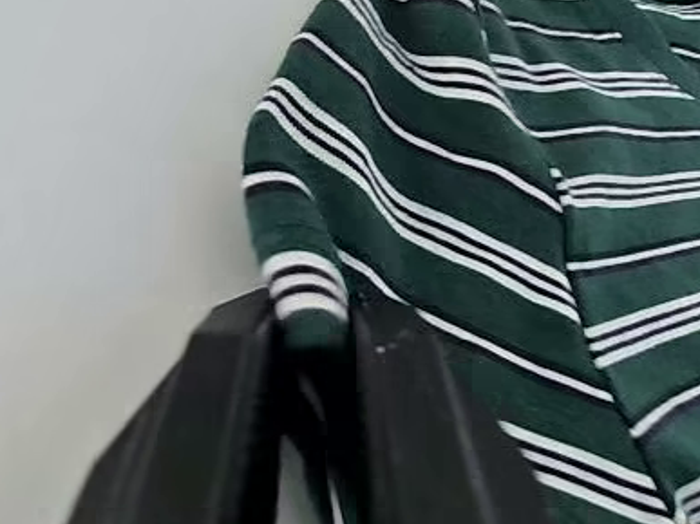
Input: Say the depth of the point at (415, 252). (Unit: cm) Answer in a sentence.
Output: The camera sees the point at (415, 252) at a depth of 11.2 cm.
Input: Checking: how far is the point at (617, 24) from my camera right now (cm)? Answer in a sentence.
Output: Relative to the camera, the point at (617, 24) sits at a depth of 19.2 cm.
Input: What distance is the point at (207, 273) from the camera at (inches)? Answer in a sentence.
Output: The point at (207, 273) lies at roughly 4.0 in from the camera.
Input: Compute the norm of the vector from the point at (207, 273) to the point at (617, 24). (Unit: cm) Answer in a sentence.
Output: The point at (207, 273) and the point at (617, 24) sit about 17.1 cm from each other.
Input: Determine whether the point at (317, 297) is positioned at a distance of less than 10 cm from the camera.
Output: Yep
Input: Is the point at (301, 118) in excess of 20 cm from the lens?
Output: Nope
